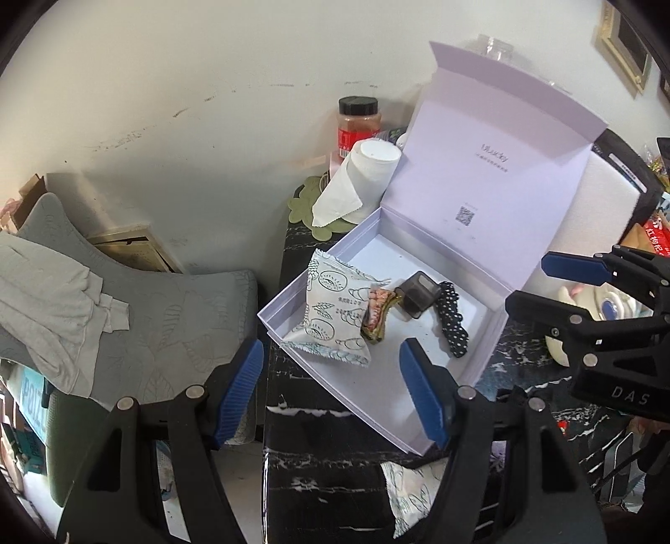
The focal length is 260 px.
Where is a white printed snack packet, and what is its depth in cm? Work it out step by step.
Position in the image: (338, 289)
Edge pixels: (324, 356), (355, 267)
Apparent size = √((355 − 324)² + (356 − 267)²) = 94 px
Physical size ≈ 10.9 cm
Depth = focal length × physical size ÷ apparent size = 260 × 10.9 ÷ 94 = 30.1 cm
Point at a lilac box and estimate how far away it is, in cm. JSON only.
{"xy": [480, 193], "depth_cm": 29.5}
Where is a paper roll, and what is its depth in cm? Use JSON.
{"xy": [354, 191], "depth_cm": 36.4}
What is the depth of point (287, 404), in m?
0.319
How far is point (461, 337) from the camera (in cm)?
32.0
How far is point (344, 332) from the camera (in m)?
0.276
